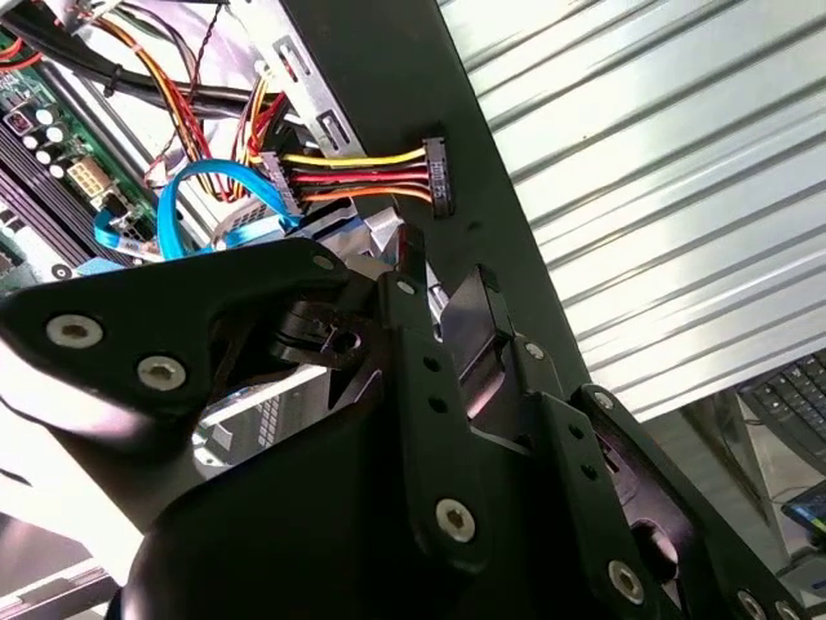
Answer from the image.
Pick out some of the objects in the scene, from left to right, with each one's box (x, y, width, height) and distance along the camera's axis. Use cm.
1. green circuit board: [0, 67, 155, 154], 27.1 cm
2. blue ribbon cable: [157, 159, 141, 101], 15.3 cm
3. corrugated metal panel: [443, 0, 383, 418], 35.3 cm

